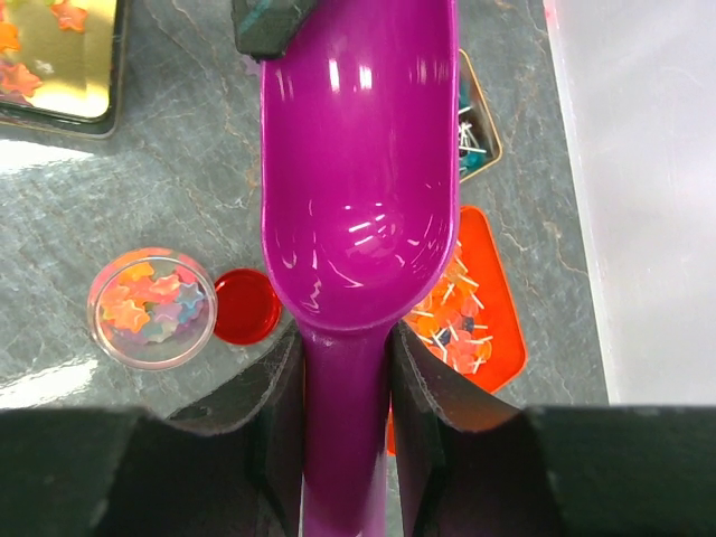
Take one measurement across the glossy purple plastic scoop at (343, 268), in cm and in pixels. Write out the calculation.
Physical size ≈ 4.7 cm
Opposite edges: (269, 268), (442, 268)
Size in pixels = 442 - 269 = 173 px
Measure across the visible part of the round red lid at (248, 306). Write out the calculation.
Physical size ≈ 6.4 cm
Opposite edges: (247, 344), (249, 269)
Size in pixels = sqrt((249 - 247)^2 + (344 - 269)^2) = 75 px
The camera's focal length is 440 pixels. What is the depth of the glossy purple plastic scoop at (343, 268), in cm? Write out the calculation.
Distance = focal length * physical size / size in pixels = 440 * 4.7 / 173 = 12.0 cm
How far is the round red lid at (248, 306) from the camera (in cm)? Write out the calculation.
Distance = focal length * physical size / size in pixels = 440 * 6.4 / 75 = 37.5 cm
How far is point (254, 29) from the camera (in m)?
0.120
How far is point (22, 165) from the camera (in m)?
0.309
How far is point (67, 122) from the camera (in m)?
0.319
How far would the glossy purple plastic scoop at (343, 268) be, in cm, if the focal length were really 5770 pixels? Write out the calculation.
Distance = focal length * physical size / size in pixels = 5770 * 4.7 / 173 = 156.8 cm
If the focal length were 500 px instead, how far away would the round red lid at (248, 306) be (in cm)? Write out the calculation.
Distance = focal length * physical size / size in pixels = 500 * 6.4 / 75 = 42.7 cm
